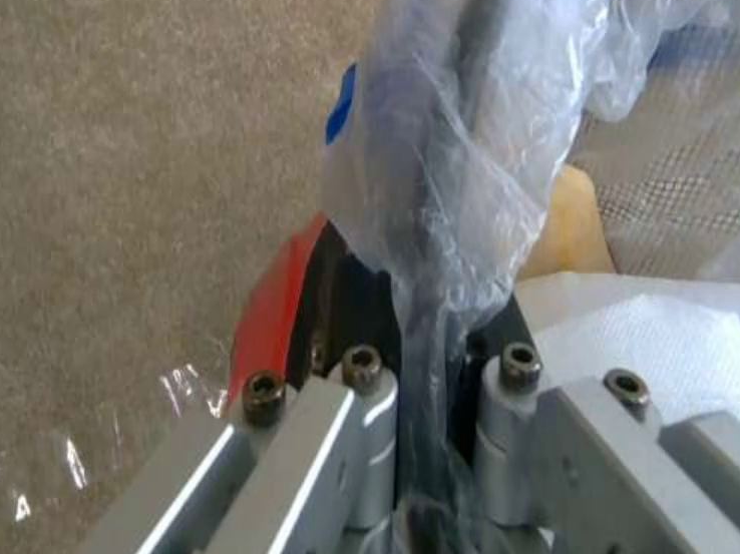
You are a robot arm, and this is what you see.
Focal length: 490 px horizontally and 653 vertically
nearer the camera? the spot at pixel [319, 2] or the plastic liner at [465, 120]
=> I'd say the plastic liner at [465, 120].
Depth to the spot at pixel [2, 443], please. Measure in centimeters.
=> 38.2 cm from the camera.
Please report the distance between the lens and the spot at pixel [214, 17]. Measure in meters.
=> It's roughly 0.471 m from the lens.
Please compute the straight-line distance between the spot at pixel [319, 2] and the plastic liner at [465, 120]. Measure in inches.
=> I get 18.2 in.
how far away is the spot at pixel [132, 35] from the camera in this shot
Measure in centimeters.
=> Approximately 44.5 cm.
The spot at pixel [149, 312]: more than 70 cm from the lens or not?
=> No
